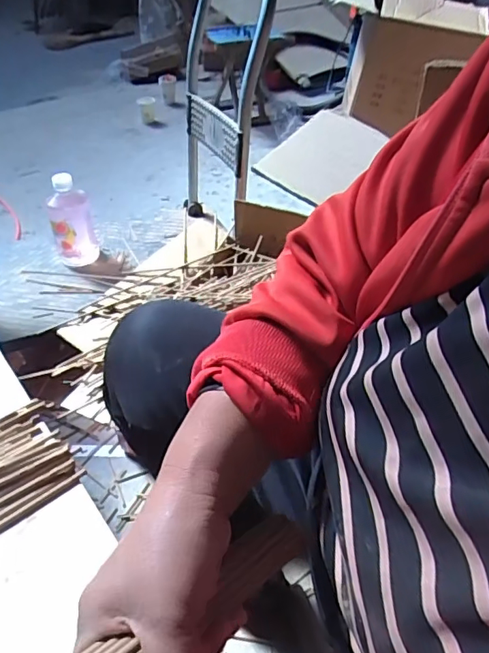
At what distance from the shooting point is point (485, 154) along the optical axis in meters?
0.20

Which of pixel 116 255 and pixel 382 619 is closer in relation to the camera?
pixel 382 619

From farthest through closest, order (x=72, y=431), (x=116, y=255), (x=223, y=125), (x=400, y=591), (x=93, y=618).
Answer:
1. (x=116, y=255)
2. (x=223, y=125)
3. (x=72, y=431)
4. (x=93, y=618)
5. (x=400, y=591)

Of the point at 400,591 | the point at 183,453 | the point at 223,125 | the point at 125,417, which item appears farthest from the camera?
the point at 223,125

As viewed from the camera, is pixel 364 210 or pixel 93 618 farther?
pixel 364 210

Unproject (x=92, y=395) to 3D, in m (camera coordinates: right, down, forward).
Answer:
(-0.220, 0.099, 0.738)

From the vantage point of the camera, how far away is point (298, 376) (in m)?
0.31

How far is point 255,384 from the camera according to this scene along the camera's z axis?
299 millimetres

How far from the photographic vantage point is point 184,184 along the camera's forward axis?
1.65 metres

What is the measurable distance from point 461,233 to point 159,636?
215 mm

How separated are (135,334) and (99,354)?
0.929 ft

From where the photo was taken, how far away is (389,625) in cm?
20.9

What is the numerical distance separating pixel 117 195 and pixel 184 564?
1.47 meters

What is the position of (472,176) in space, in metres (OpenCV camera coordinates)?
(0.084, -0.055, 0.201)

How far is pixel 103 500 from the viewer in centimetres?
85.0

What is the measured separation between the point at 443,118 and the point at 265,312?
14.2cm

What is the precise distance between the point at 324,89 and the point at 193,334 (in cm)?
202.1

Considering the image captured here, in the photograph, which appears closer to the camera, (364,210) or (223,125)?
(364,210)

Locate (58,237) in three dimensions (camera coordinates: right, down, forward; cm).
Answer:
(-41.8, -20.0, 115.2)

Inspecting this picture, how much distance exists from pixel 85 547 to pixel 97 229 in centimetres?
99.8

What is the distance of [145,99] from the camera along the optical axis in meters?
2.06

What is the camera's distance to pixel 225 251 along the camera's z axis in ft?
3.22

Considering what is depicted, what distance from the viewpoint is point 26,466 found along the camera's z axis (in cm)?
39.0
